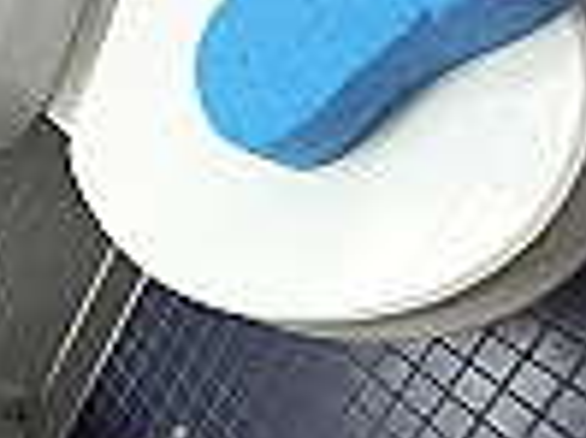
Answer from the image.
Q1. Looking at this photo, what's the depth of the sponge at (381, 38), in cm?
A1. The camera is 27.1 cm from the sponge at (381, 38).

Q2. Range to the point at (500, 204), in cm?
A2. 28.5 cm from the camera.

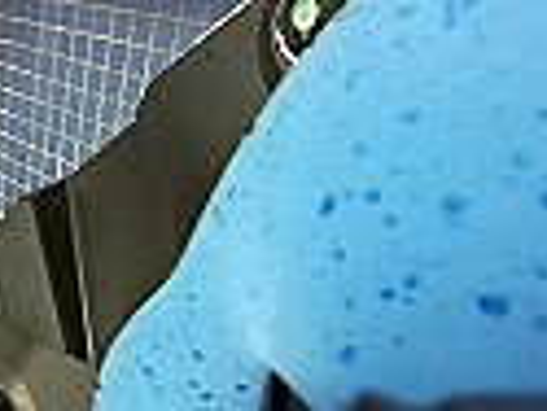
Q3. Looking at this photo, what's the depth of the point at (85, 373), in cm?
A3. The camera is 22.5 cm from the point at (85, 373).

Q4. Range to the point at (24, 28), in cm?
A4. 75.7 cm from the camera.

